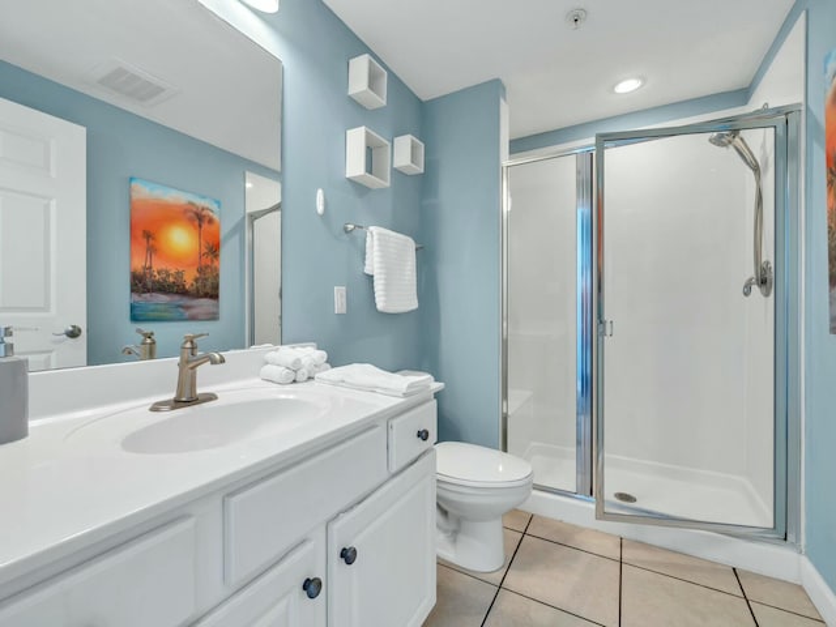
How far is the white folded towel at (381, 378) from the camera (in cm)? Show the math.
Edges: (324, 370), (430, 387)
True size ≈ 32.0 cm
Size in pixels = √((430 - 324)² + (387 - 370)²) = 107 px
Focal length ≈ 380 px
Depth = focal length × true size / size in pixels = 380 × 32.0 / 107 = 113.6 cm
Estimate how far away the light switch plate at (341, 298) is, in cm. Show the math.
Edges: (340, 285), (340, 314)
True size ≈ 12.4 cm
Size in pixels = 314 - 285 = 29 px
Depth = focal length × true size / size in pixels = 380 × 12.4 / 29 = 162.5 cm
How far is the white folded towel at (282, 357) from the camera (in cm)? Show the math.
Edges: (263, 357), (301, 365)
True size ≈ 12.6 cm
Size in pixels = √((301 - 263)² + (365 - 357)²) = 39 px
Depth = focal length × true size / size in pixels = 380 × 12.6 / 39 = 122.8 cm
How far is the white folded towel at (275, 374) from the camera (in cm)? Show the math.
Edges: (259, 370), (295, 377)
True size ≈ 11.8 cm
Size in pixels = √((295 - 259)² + (377 - 370)²) = 37 px
Depth = focal length × true size / size in pixels = 380 × 11.8 / 37 = 121.2 cm
